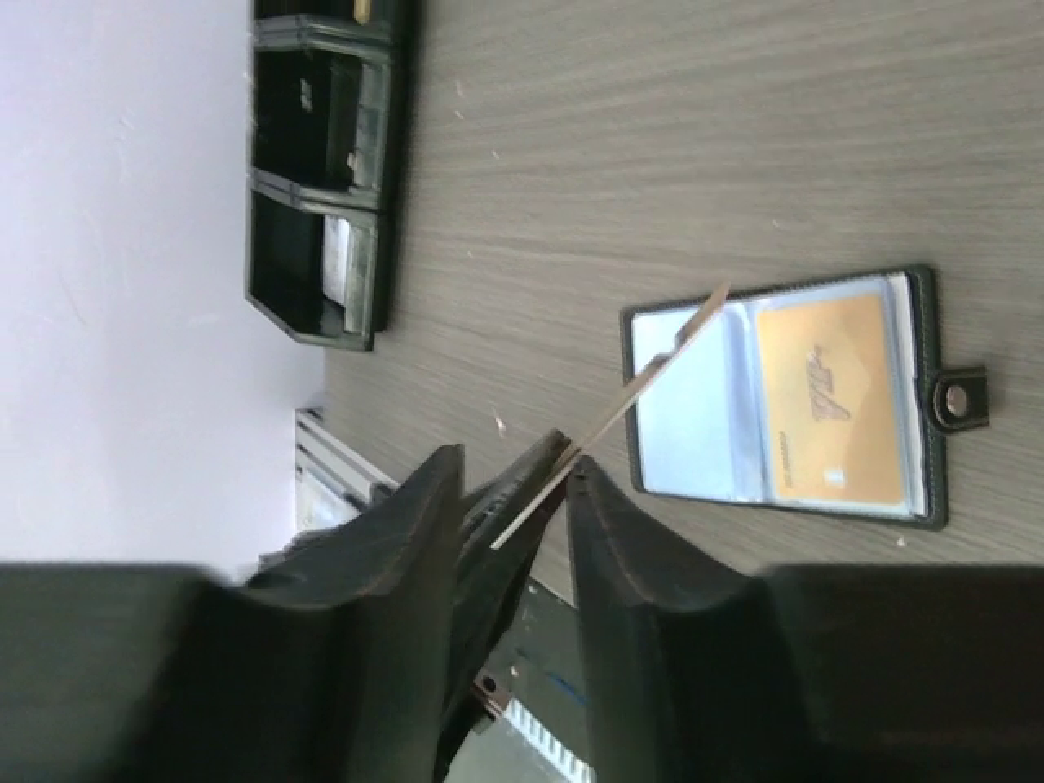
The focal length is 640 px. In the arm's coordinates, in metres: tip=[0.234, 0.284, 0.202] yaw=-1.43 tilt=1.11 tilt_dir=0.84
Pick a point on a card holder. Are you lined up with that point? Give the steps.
Card holder: at (813, 400)
Where the gripper would land if lowered vertically: (862, 407)
Gap right in the picture ~ -0.021 m
Gap up in the picture ~ 0.001 m
Picture right, in the arm's axes = (cos(yaw), sin(yaw)) = (cos(-1.43), sin(-1.43)) = (0.140, -0.990)
Picture up, in the arm's axes = (-sin(yaw), cos(yaw)) = (0.990, 0.140)
Move = gap right * picture right + gap up * picture up = -0.021 * (0.140, -0.990) + 0.001 * (0.990, 0.140) = (-0.002, 0.021) m
Goal = tip + move = (0.234, 0.284) + (-0.002, 0.021) = (0.232, 0.305) m
Length of the move = sqrt((-0.002)**2 + 0.021**2) = 0.021 m
Lined up (within 0.02 m)? 0.021 >= 0.02, so no
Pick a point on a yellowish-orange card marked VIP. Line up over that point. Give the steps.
Yellowish-orange card marked VIP: at (824, 349)
Where the gripper would land if lowered vertically: (862, 407)
Gap right in the picture ~ -0.017 m
Gap up in the picture ~ 0.023 m
Picture right, in the arm's axes = (cos(yaw), sin(yaw)) = (cos(-1.43), sin(-1.43)) = (0.140, -0.990)
Picture up, in the arm's axes = (-sin(yaw), cos(yaw)) = (0.990, 0.140)
Move = gap right * picture right + gap up * picture up = -0.017 * (0.140, -0.990) + 0.023 * (0.990, 0.140) = (0.020, 0.020) m
Goal = tip + move = (0.234, 0.284) + (0.020, 0.020) = (0.254, 0.304) m
Length of the move = sqrt(0.020**2 + 0.020**2) = 0.028 m
Lined up before moving (within 0.02 m)? 0.028 >= 0.02, so no
